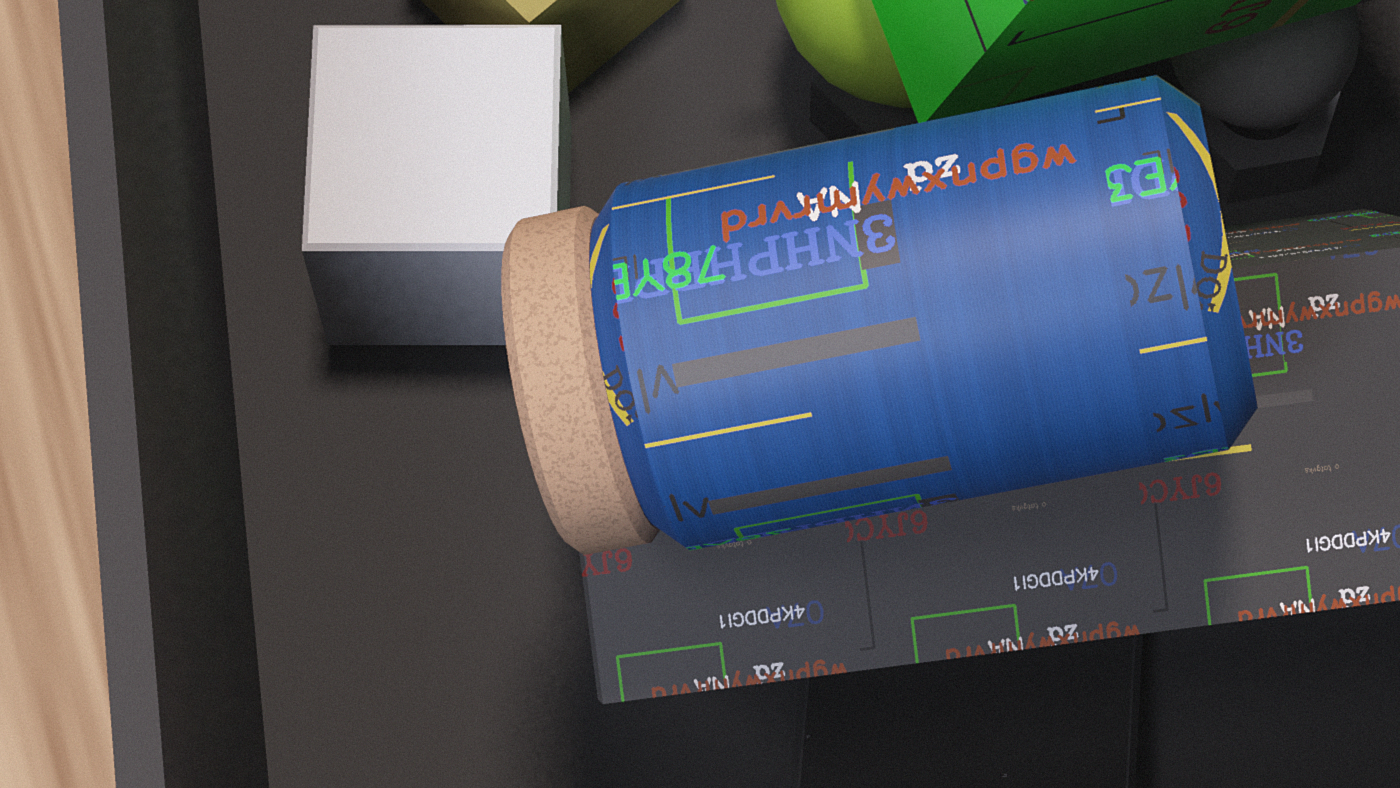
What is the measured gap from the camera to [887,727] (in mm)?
731

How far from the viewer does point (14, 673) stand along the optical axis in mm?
753

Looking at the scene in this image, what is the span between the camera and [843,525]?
2.150 feet

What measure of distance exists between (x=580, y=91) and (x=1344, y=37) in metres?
0.167

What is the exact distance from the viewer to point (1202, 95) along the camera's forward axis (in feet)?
2.480

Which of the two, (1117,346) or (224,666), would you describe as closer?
(1117,346)

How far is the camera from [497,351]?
30.55 inches

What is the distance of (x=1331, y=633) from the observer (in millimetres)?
750

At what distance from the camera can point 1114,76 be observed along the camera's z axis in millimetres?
799

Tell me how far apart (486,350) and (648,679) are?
0.139 m

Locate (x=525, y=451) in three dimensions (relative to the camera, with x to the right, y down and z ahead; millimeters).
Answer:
(-37, 12, 767)

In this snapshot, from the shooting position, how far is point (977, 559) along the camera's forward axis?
657 mm

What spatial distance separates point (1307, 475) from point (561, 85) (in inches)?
7.26

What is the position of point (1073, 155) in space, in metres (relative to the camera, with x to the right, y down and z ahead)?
(0.060, -0.038, 0.584)

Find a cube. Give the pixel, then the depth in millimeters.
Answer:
[428, 174], 735 millimeters

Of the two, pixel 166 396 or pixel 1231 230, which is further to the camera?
pixel 1231 230

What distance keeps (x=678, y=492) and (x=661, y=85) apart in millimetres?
221

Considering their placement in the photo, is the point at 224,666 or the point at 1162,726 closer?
the point at 224,666
